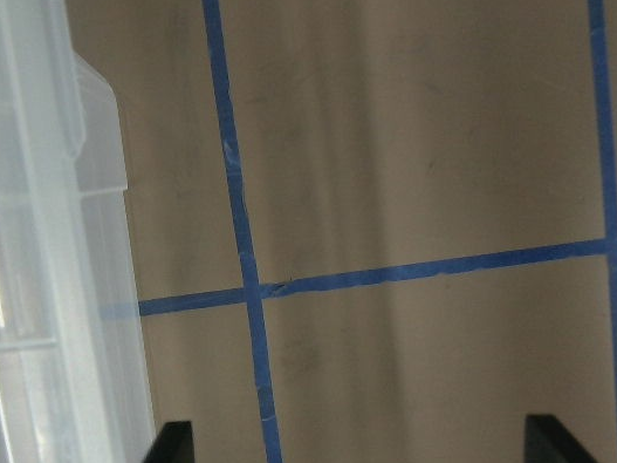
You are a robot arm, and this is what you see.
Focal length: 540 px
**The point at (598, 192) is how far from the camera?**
13.7 inches

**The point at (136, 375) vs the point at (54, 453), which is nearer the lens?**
the point at (54, 453)

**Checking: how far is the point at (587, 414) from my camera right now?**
14.3 inches

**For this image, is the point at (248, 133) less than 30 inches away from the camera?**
yes

